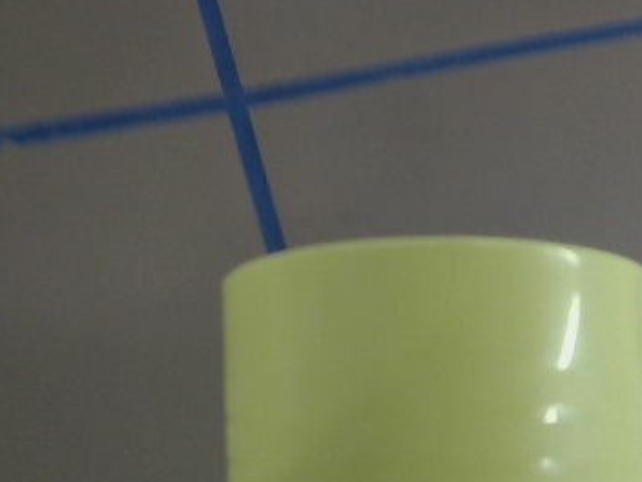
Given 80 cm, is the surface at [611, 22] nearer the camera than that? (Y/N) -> Y.
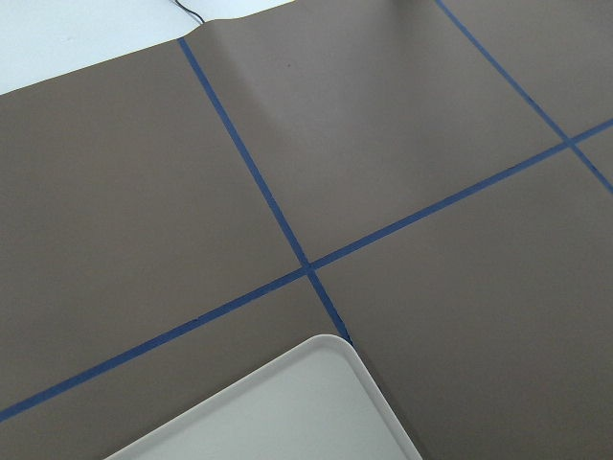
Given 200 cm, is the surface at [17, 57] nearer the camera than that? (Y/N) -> Y.
